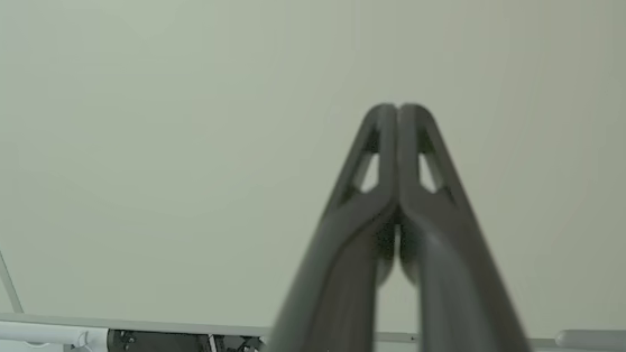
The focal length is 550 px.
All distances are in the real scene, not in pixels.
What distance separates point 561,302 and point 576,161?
29.7 cm

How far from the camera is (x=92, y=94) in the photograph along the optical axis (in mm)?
858

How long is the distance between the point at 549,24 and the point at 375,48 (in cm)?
24.1

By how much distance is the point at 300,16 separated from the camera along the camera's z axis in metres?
0.734

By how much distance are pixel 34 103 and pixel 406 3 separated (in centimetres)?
58.0

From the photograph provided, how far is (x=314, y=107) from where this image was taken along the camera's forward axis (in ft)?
2.656

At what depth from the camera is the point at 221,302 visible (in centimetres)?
106.9

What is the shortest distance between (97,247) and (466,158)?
0.652m

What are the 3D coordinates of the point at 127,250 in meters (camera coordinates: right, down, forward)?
(-0.314, 0.122, 1.030)

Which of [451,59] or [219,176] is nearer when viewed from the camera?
[451,59]

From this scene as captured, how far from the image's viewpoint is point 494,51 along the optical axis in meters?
0.714

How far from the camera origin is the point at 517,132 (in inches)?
30.68

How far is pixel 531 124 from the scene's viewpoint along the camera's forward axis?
2.523ft

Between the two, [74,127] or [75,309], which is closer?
[74,127]

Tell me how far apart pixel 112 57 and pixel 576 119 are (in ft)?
2.219

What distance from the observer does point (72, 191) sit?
97.1 centimetres

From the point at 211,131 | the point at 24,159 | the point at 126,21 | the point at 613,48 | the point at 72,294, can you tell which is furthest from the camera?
the point at 72,294

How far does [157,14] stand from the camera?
30.16 inches

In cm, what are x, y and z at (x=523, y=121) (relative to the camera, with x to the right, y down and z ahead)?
(30.7, -7.8, 76.9)

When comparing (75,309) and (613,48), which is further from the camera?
(75,309)

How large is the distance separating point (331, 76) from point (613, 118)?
417 millimetres

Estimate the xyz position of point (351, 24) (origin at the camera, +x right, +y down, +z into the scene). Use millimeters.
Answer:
(50, -207, 728)

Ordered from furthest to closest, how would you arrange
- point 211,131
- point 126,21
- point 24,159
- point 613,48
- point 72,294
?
point 72,294 > point 24,159 > point 211,131 > point 126,21 > point 613,48
